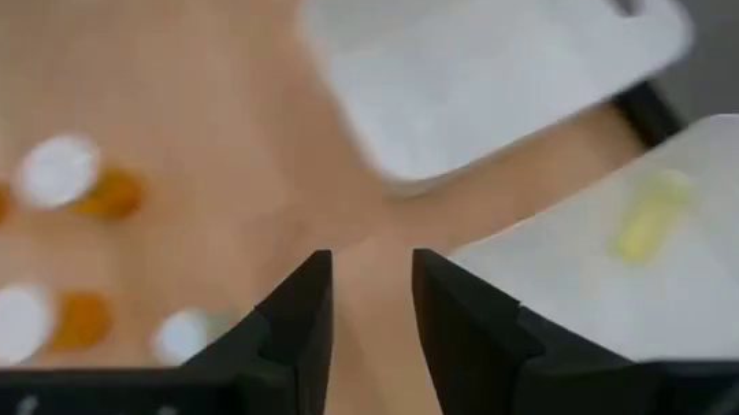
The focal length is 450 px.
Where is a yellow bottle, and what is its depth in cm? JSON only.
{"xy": [646, 225], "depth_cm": 29.1}
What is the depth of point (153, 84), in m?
0.372
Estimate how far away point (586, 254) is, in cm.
29.9
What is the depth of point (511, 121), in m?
0.329
